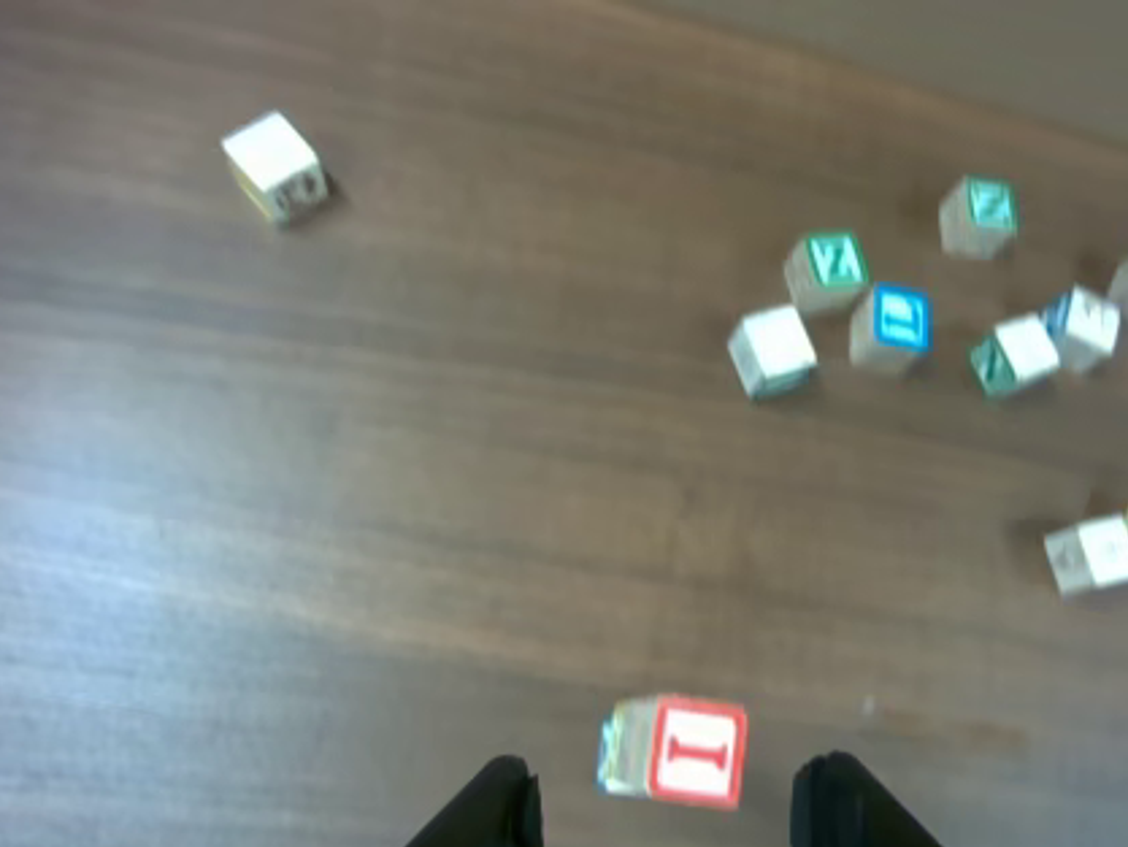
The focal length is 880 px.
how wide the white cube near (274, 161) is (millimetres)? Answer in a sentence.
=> Width-wise, the white cube near (274, 161) comes in at 34 millimeters.
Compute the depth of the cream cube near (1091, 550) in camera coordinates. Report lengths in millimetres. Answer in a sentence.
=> In this image, the depth of the cream cube near (1091, 550) is roughly 431 millimeters.
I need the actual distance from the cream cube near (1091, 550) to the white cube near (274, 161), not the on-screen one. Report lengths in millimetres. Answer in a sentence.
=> The Euclidean distance from the cream cube near (1091, 550) to the white cube near (274, 161) measures 428 millimeters.
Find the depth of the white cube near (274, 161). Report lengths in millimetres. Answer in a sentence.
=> Along the camera's viewing axis, the white cube near (274, 161) is 397 millimeters out.
